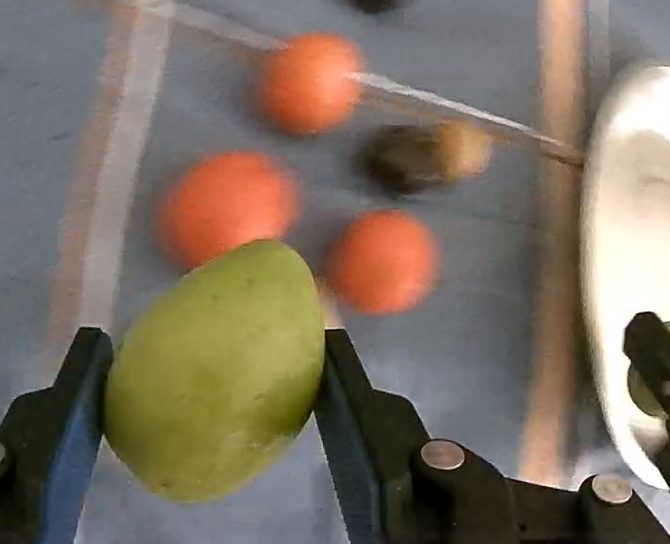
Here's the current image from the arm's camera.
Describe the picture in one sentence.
A black gripper holds a green mango above a grey striped cloth with round orange-red items on it and a pale, shiny dish at the right edge.
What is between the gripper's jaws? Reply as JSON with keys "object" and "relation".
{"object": "green mango", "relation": "between the gripper's jaws"}
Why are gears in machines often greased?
Grease reduces friction and wear between the moving teeth.
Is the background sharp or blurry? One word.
Blurry
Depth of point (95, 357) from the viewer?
~9.6 cm
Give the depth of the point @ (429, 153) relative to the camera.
~21.5 cm
